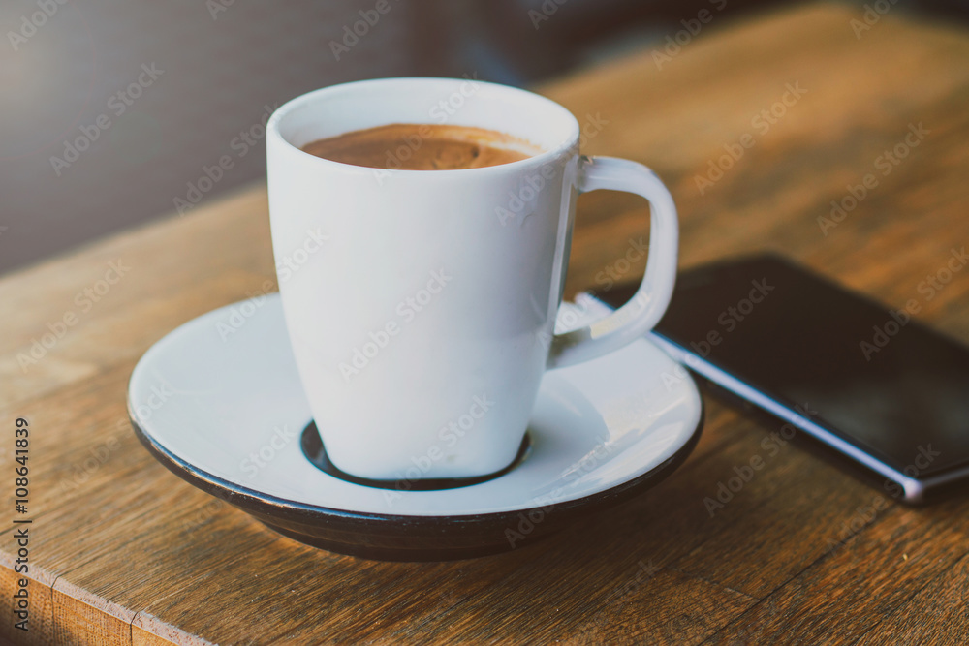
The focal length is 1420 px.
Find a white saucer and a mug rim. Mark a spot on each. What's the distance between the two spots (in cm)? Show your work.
White saucer: at (267, 473), depth ≈ 35.0 cm
Mug rim: at (370, 82), depth ≈ 37.2 cm
Gap in the image plane ≈ 10.3 cm
Depth gap = 37.2 - 35.0 = 2.2 cm
Distance = sqrt(gap in the image plane^2 + depth gap^2) = sqrt(10.3^2 + 2.2^2) = 10.5 cm
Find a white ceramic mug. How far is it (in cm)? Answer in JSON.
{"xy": [438, 273], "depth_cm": 33.0}
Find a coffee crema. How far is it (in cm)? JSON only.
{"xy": [422, 148], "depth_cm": 37.1}
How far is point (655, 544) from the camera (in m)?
0.361
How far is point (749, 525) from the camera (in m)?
0.369
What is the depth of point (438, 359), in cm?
34.2
